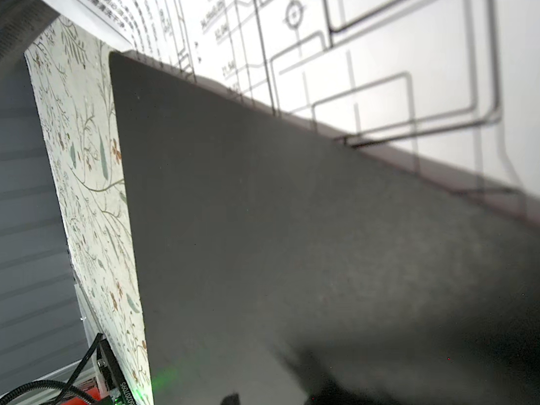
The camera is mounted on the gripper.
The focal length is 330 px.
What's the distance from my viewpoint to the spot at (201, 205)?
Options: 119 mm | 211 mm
119 mm

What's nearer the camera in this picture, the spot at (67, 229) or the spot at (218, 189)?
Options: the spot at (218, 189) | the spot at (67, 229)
the spot at (218, 189)

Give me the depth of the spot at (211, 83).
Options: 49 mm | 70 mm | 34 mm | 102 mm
102 mm

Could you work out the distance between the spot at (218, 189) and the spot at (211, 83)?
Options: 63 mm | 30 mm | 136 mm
30 mm

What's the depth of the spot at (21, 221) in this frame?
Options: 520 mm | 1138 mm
520 mm

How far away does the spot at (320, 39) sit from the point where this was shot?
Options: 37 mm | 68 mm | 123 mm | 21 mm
68 mm

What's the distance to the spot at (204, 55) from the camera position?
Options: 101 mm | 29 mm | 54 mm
101 mm

